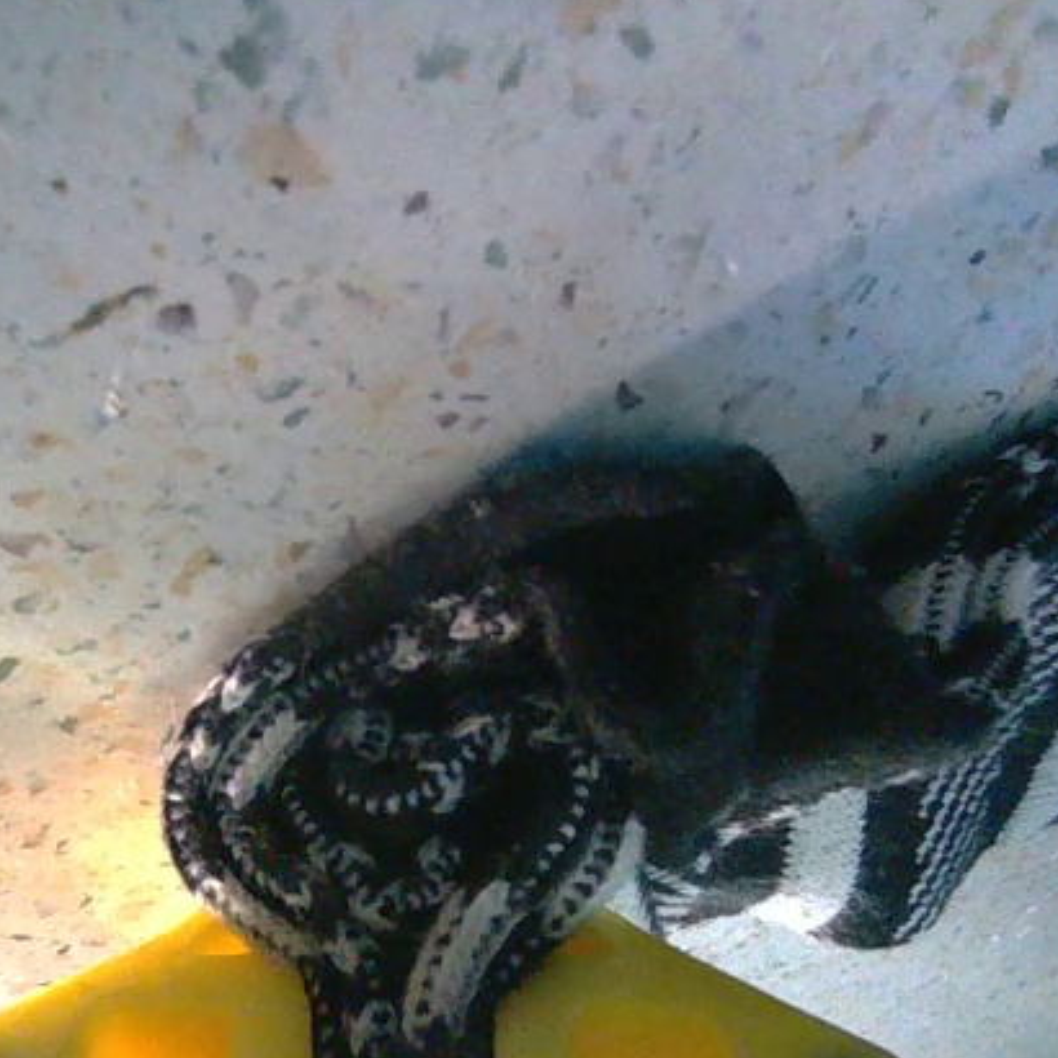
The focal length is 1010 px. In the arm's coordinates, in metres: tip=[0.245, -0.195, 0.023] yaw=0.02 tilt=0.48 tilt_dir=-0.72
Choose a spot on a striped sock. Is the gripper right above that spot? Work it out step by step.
Striped sock: at (414, 816)
Going straight down, the gripper lands at: (341, 801)
Offset right in the picture ≈ 0.000 m
Offset up in the picture ≈ 0.022 m
Picture right, in the arm's axes = (cos(yaw), sin(yaw)) = (cos(0.02), sin(0.02)) = (1.000, 0.020)
Picture up, in the arm's axes = (-sin(yaw), cos(yaw)) = (-0.020, 1.000)
Move = offset right · picture right + offset up · picture up = 0.000 · (1.000, 0.020) + 0.022 · (-0.020, 1.000) = (0.000, 0.022) m
Goal = tip + move = (0.245, -0.195) + (0.000, 0.022) = (0.245, -0.173) m
Length of the move = √(0.000² + 0.022²) = 0.022 m
Lined up (within 0.02 m)? 0.022 ≥ 0.02, so no
